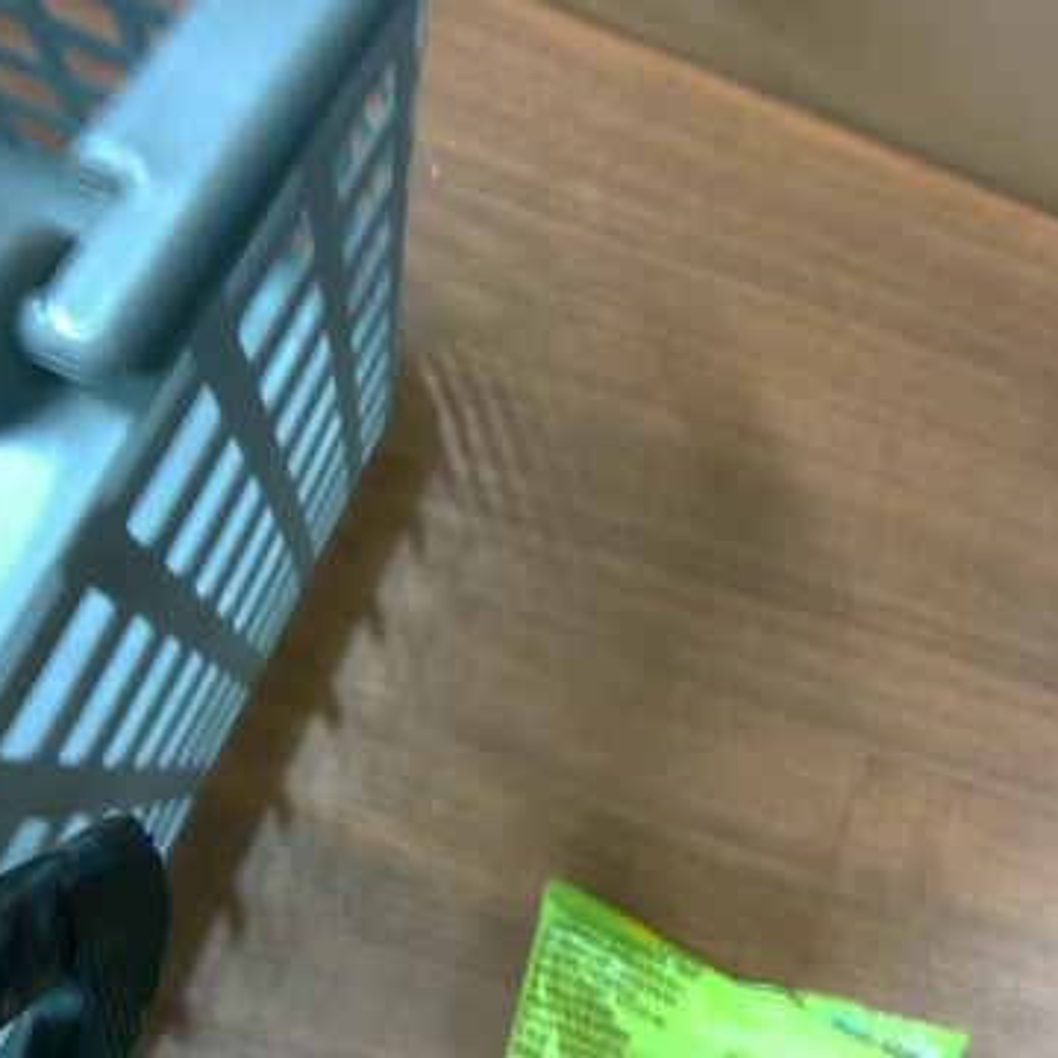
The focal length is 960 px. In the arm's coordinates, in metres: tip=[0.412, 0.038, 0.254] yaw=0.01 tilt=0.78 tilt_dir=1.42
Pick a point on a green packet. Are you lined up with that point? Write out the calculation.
Green packet: pixel (621, 997)
Where the gripper would land if it went straight down: (523, 848)
Error right in the picture ≈ 0.033 m
Error up in the picture ≈ -0.046 m
Picture right, in the arm's axes = (cos(yaw), sin(yaw)) = (cos(0.01), sin(0.01)) = (1.000, 0.010)
Picture up, in the arm's axes = (-sin(yaw), cos(yaw)) = (-0.010, 1.000)
Move = error right × picture right + error up × picture up = 0.033 × (1.000, 0.010) + (-0.046) × (-0.010, 1.000) = (0.033, -0.046) m
Goal = tip + move = (0.412, 0.038) + (0.033, -0.046) = (0.445, -0.008) m
Length of the move = √(0.033² + (-0.046)²) = 0.057 m
Lined up (within 0.02 m)? 0.057 ≥ 0.02, so no
